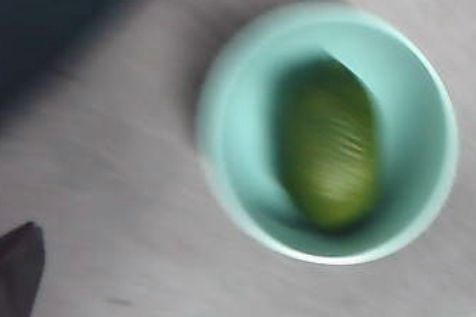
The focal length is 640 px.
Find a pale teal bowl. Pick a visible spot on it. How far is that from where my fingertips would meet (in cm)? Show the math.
Where the fingertips would meet: pixel (288, 237), depth ≈ 12.3 cm
Pale teal bowl: pixel (418, 130), depth ≈ 32.8 cm
Forward = object depth - fingertip depth = 32.8 - 12.3 = 20.5 cm
Right of the fingertips ≈ 6.8 cm
Down from the fingertips ≈ -0.5 cm
Total distance = √(forward² + right² + down²) = √(20.5² + 6.8² + (-0.5)²) = 21.6 cm
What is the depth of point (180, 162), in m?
0.35
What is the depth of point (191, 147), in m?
0.35
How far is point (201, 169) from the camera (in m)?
0.35
